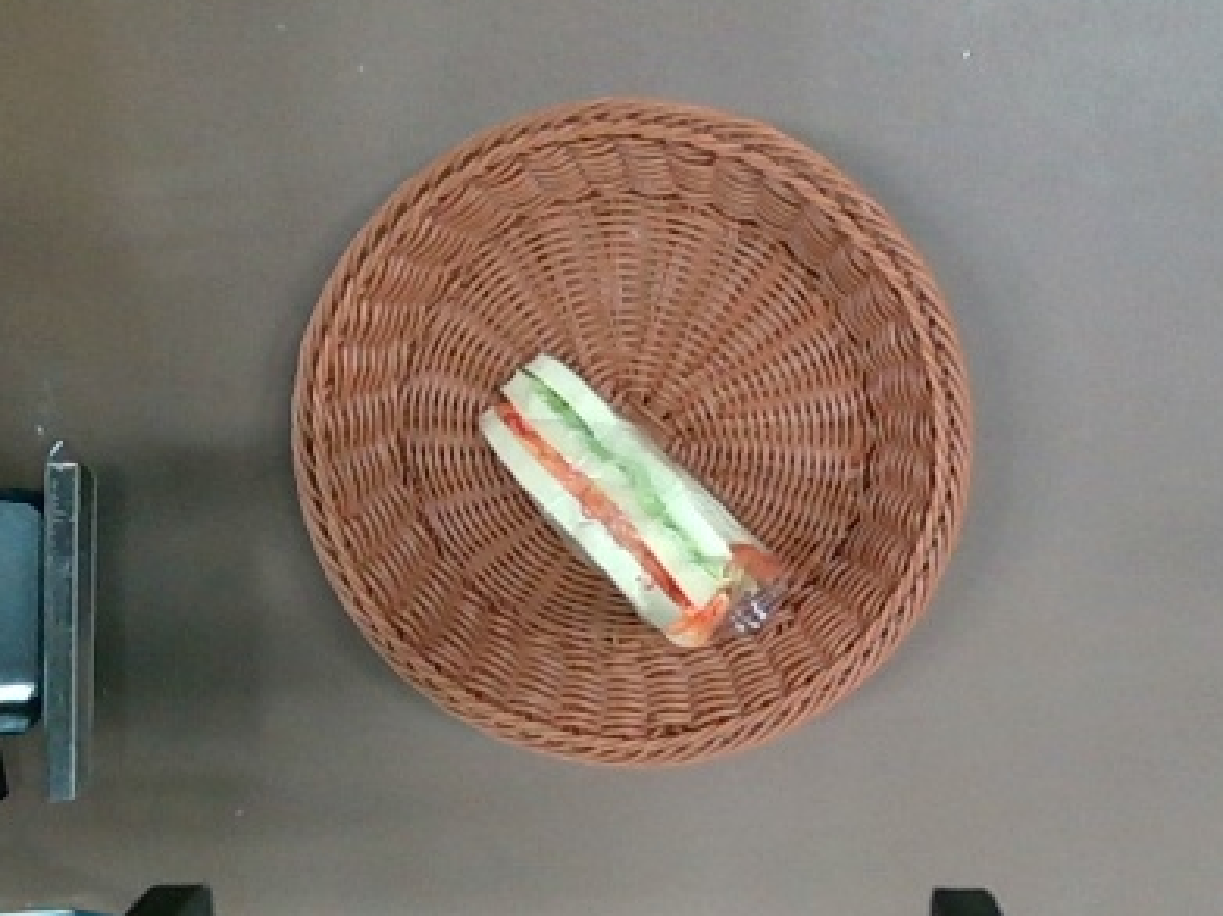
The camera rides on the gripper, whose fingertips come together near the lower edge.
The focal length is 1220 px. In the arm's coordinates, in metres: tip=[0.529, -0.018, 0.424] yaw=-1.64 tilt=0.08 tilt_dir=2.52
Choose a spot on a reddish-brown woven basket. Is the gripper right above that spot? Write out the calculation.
Reddish-brown woven basket: at (667, 245)
Where the gripper would land: (676, 427)
Gap right in the picture ≈ -0.004 m
Gap up in the picture ≈ 0.082 m
Picture right, in the arm's axes = (cos(yaw), sin(yaw)) = (cos(-1.64), sin(-1.64)) = (-0.069, -0.998)
Picture up, in the arm's axes = (-sin(yaw), cos(yaw)) = (0.998, -0.069)
Move = gap right * picture right + gap up * picture up = -0.004 * (-0.069, -0.998) + 0.082 * (0.998, -0.069) = (0.082, -0.002) m
New position = tip + move = (0.529, -0.018) + (0.082, -0.002) = (0.611, -0.020) m
Distance to move = sqrt(0.082^2 + (-0.002)^2) = 0.082 m
Lined up (within 0.02 m)? 0.082 >= 0.02, so no
